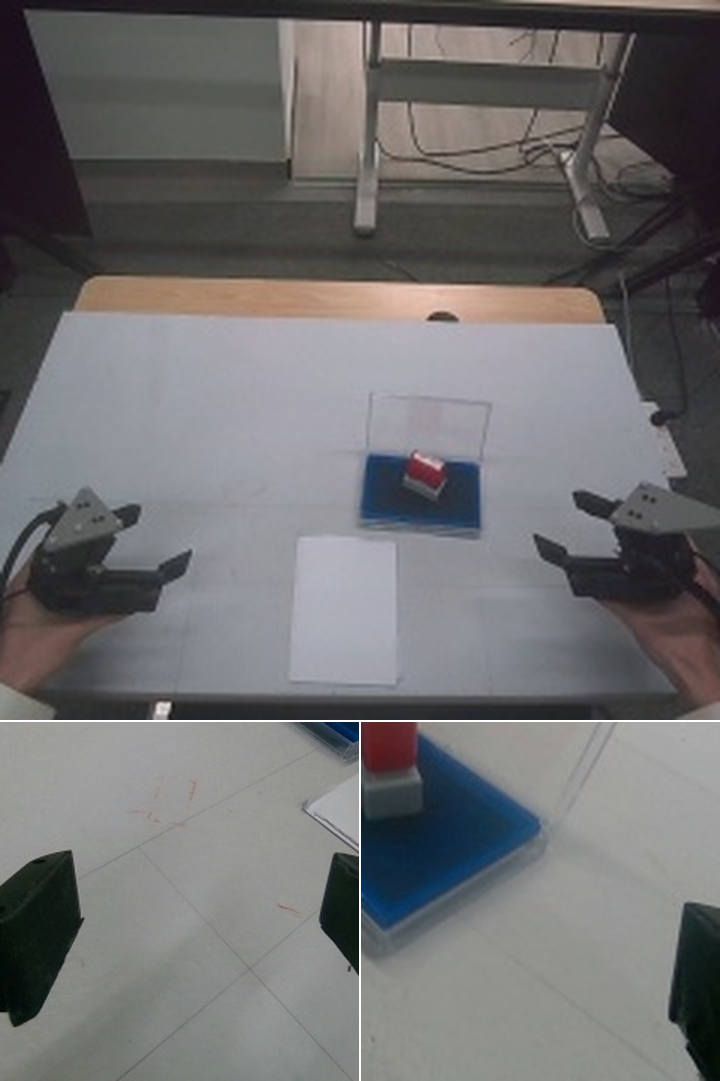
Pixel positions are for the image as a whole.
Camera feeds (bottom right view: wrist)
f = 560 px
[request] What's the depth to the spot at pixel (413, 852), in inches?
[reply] 8.4
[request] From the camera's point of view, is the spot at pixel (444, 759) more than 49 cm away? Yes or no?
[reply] no
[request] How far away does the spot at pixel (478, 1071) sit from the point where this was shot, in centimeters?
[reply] 17.8
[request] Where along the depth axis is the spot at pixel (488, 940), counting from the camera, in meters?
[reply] 0.212
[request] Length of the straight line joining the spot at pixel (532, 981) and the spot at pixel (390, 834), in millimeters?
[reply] 80
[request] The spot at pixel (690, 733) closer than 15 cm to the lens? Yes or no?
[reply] no
